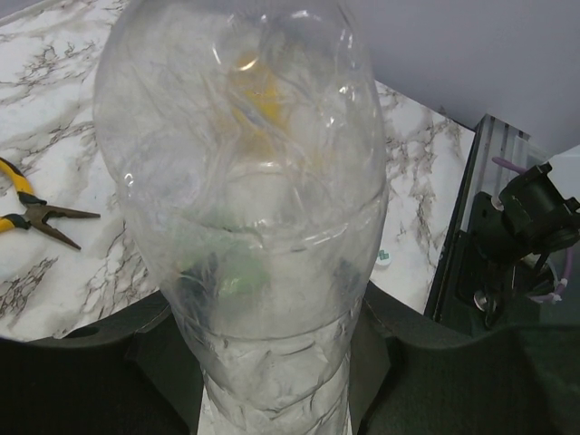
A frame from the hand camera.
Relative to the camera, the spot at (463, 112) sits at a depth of 68.6 cm.
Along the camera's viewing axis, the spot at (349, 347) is 10.9 cm out.
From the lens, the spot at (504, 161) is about 61.4 cm away.
